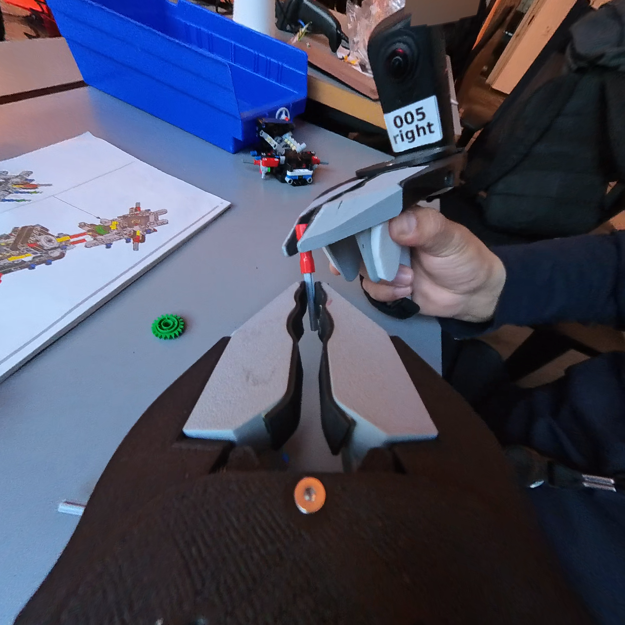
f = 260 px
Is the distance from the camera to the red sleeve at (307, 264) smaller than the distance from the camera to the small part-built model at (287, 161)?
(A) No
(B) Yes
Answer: B
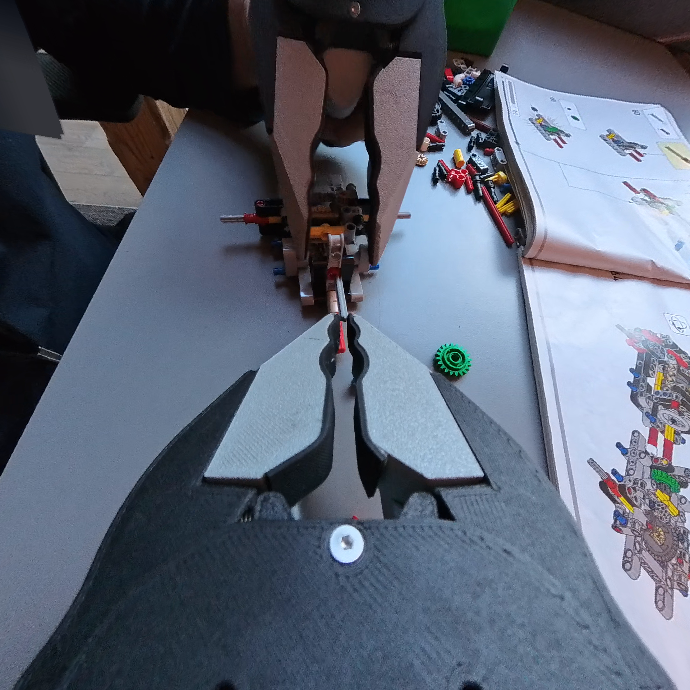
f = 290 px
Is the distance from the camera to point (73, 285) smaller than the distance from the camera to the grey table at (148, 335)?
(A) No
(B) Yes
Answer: A
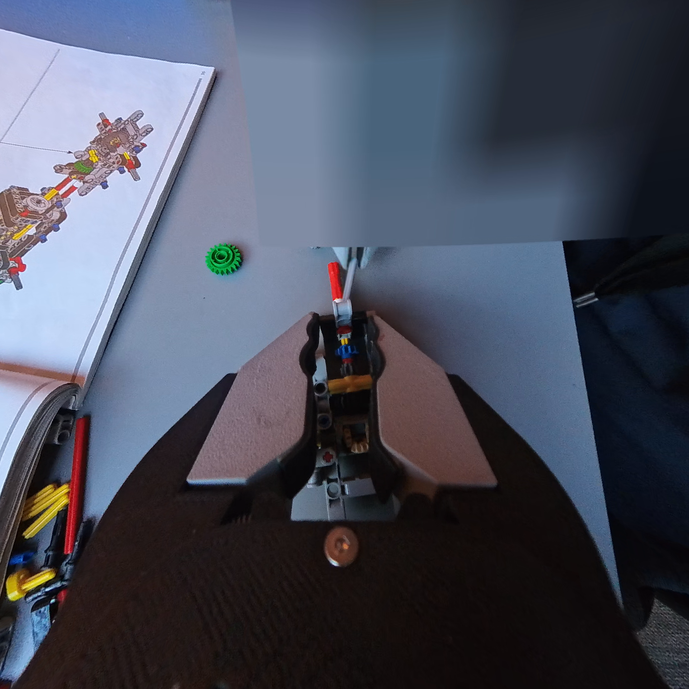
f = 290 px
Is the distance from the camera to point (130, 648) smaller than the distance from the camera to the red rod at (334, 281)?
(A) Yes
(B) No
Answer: A
